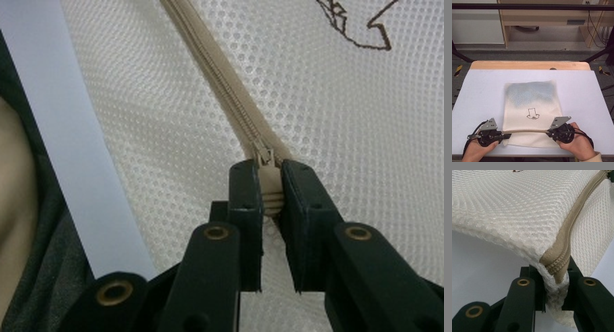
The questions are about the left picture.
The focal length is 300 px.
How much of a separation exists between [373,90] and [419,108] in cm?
2.6

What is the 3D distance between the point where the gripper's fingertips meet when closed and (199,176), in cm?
2.5

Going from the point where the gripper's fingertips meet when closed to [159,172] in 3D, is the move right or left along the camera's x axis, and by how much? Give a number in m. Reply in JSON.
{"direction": "left", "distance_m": 0.041}

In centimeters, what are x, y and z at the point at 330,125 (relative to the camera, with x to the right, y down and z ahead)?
(4.1, -1.5, 11.0)

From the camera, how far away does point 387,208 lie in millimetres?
107

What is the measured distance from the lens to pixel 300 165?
0.302ft

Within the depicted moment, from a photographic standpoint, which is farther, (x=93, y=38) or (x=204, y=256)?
(x=93, y=38)

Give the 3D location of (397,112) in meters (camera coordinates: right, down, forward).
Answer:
(0.080, -0.024, 0.131)

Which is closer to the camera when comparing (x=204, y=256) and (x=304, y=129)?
(x=204, y=256)

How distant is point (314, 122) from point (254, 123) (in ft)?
0.081

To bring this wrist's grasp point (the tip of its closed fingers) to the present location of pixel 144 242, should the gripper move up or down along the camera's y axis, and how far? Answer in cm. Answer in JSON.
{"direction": "down", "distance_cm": 2.3}

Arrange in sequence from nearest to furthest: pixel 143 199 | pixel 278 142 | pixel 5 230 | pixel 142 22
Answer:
pixel 278 142, pixel 143 199, pixel 142 22, pixel 5 230

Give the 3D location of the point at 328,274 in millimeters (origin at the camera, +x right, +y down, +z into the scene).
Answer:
(26, 27, 72)

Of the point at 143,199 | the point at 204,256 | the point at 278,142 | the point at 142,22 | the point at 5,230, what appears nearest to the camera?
the point at 204,256

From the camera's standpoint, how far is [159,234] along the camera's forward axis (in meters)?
0.116

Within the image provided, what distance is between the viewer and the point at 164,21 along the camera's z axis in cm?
12.7

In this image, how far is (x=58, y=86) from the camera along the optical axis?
0.558 feet

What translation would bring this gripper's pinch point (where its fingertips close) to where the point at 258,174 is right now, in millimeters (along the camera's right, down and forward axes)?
(-5, -4, -19)

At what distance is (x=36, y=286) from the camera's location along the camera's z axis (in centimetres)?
20.3

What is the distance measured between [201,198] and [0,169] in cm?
18.0

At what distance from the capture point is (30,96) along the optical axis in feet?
0.549

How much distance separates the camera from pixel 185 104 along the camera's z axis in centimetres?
11.6

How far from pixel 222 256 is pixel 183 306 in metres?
0.014

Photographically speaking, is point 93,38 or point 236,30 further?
point 93,38

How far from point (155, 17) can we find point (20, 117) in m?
0.194

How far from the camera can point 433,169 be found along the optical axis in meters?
0.126

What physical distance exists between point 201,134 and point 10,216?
0.176 meters
